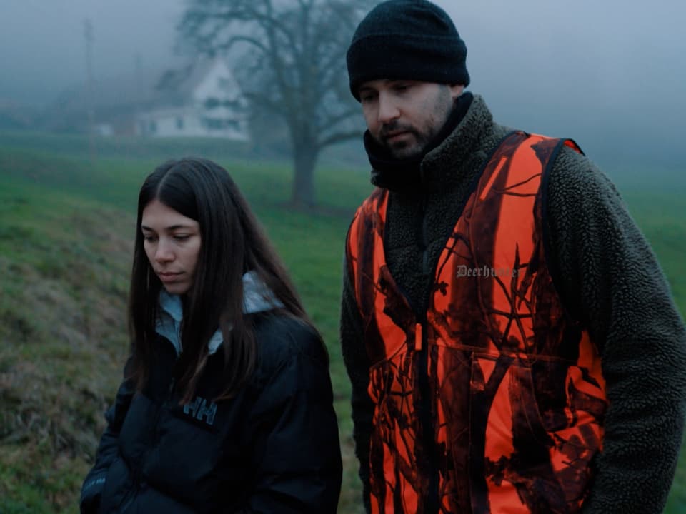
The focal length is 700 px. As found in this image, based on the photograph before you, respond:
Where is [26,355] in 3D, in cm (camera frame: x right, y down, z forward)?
(-231, 72, 512)

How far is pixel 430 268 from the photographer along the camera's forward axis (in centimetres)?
194

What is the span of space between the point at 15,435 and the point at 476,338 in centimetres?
334

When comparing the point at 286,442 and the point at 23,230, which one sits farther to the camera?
the point at 23,230

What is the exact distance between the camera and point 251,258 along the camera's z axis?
2.36 metres

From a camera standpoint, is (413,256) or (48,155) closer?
(413,256)

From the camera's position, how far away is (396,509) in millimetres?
2037

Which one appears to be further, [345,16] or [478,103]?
[345,16]

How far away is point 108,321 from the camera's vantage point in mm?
7402

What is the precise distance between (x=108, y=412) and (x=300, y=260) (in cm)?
1233

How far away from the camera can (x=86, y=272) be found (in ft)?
28.0

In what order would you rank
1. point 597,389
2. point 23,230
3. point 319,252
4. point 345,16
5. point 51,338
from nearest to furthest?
point 597,389 < point 51,338 < point 23,230 < point 319,252 < point 345,16

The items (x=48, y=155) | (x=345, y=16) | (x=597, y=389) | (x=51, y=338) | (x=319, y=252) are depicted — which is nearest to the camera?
(x=597, y=389)

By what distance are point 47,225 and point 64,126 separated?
45956 millimetres

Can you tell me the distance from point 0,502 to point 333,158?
42723 millimetres

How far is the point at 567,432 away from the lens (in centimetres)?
172

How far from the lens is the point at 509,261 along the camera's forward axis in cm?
177

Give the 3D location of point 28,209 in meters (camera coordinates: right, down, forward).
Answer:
(-5.67, -0.86, 12.62)

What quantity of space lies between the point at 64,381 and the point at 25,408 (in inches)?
24.1

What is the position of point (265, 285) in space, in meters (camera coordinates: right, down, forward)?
(-0.25, 0.10, 2.30)

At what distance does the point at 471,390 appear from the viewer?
1.78 metres

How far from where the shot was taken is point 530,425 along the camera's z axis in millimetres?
1718

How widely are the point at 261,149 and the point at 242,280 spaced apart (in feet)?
135
